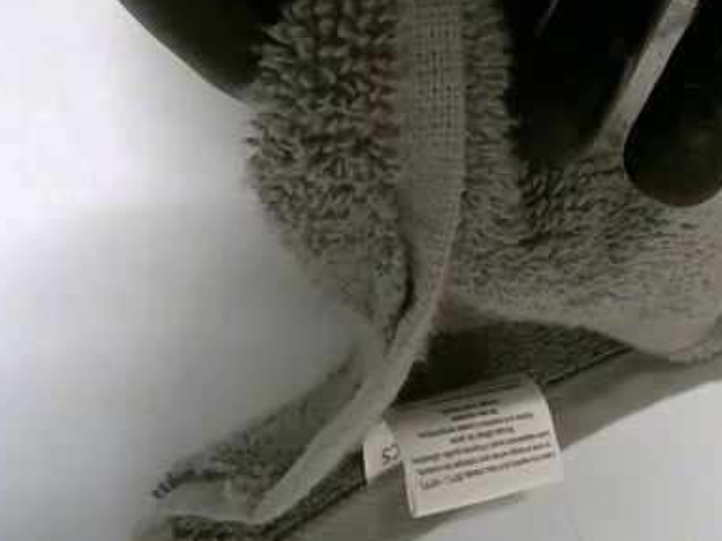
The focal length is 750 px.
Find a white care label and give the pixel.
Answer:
[470,442]

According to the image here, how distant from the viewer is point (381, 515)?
9.44 inches

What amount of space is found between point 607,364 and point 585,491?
0.047 meters

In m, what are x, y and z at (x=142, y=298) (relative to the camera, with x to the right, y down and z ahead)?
(-0.069, 0.008, 0.250)

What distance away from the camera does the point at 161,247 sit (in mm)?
258

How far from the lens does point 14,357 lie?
0.234m

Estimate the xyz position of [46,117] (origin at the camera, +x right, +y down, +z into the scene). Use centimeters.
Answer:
(-10.6, -5.2, 26.2)

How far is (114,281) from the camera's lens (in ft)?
0.820

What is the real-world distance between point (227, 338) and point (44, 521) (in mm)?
70

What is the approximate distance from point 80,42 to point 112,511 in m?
0.162

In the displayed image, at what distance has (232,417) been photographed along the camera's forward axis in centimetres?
24.3

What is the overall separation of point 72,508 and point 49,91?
0.137m

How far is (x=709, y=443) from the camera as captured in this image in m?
0.291

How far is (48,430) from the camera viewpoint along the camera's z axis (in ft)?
0.753

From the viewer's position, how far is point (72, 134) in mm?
263
